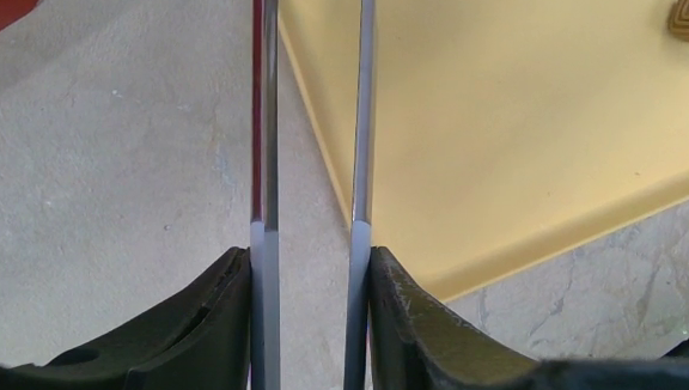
Query: What depth does the camera see point [169, 371] at? Give it in centimeters.
Result: 6.9 cm
Query: i need the depth for point [678, 322]
Give it in centimeters.
Result: 29.8 cm
Query: Please tell me the depth of point [147, 93] as seen from the camera. Give it in centimeters.
Result: 20.9 cm
Query: From where this photo was taken, how far away is point [559, 195]? Give it in centimeters.
Result: 25.9 cm
Query: in the picture how much farther away point [505, 150] is than point [121, 122]
Give it in centimeters.
Result: 3.7 cm
